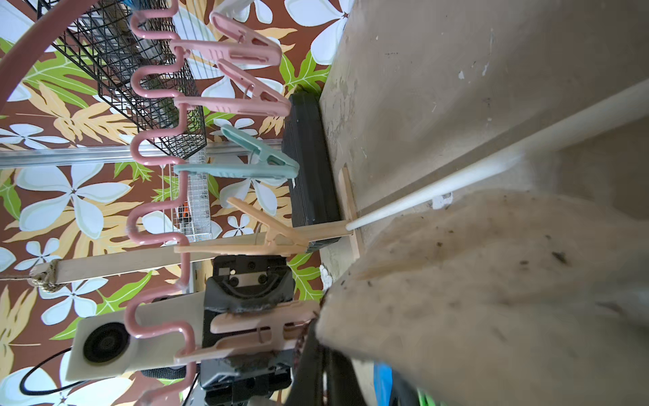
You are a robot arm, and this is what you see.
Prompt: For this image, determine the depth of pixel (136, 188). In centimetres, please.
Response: 71 centimetres

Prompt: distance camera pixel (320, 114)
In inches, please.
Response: 23 inches

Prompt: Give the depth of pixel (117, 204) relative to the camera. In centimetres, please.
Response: 69 centimetres

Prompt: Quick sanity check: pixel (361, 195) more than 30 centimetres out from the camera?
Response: Yes

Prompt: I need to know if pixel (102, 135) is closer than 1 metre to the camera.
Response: Yes

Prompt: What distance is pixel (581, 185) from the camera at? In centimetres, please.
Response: 13 centimetres

